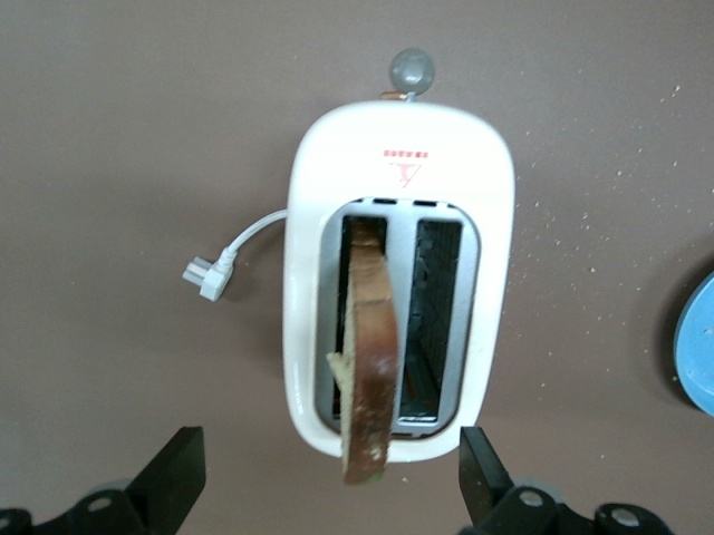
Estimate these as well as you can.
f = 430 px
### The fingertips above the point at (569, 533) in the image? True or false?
true

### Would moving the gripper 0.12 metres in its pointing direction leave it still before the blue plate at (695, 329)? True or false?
true

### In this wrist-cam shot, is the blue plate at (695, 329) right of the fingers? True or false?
true

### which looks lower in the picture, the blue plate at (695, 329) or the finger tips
the finger tips

